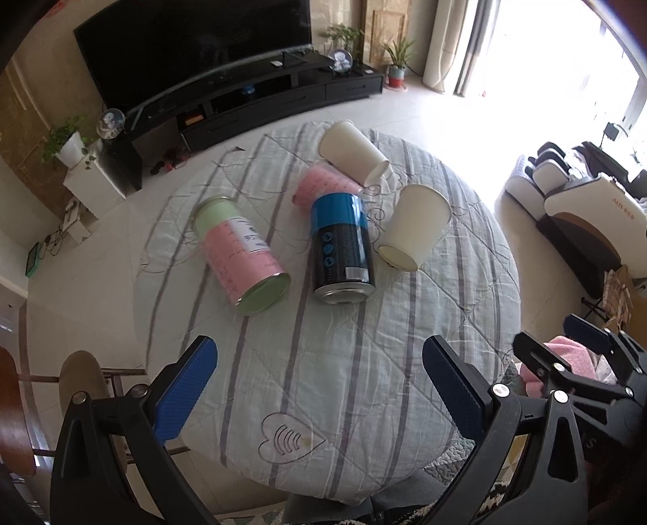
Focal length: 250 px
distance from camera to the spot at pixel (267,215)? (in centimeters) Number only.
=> 33.6
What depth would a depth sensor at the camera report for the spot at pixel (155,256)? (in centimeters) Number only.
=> 31.2
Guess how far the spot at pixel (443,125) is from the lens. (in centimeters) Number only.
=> 157.6
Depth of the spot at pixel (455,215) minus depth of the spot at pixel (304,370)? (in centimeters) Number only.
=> 8.0
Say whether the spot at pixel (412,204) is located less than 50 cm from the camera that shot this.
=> Yes
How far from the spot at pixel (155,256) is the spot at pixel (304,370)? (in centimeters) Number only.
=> 26.5
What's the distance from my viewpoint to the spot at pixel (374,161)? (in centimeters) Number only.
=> 31.0
